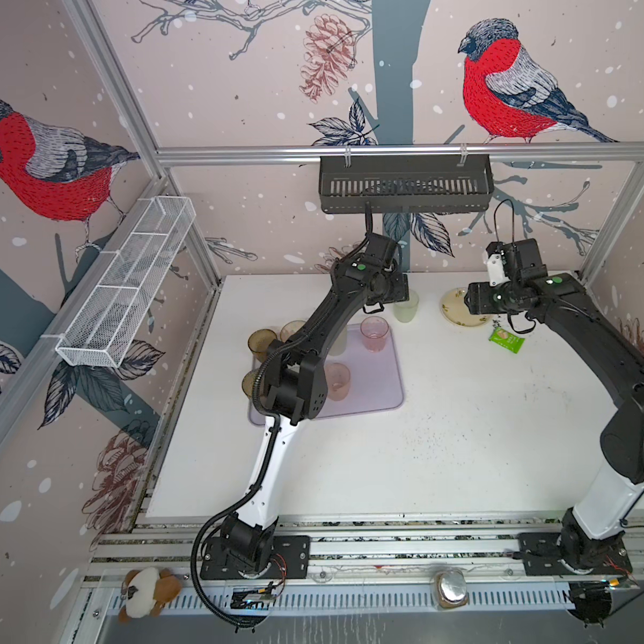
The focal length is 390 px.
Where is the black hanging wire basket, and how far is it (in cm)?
(348, 184), 95.2 cm
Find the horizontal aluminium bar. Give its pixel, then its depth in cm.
(540, 149), 92.9 cm
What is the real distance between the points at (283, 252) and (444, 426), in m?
0.70
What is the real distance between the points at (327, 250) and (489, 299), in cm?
59.1
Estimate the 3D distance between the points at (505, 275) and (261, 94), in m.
0.66
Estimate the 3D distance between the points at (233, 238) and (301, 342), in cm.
67.1
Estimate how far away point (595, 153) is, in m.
0.94
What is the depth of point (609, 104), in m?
0.88
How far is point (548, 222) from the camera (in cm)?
113.6
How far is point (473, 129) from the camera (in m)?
0.93
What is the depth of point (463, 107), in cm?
89.7
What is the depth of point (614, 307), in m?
1.13
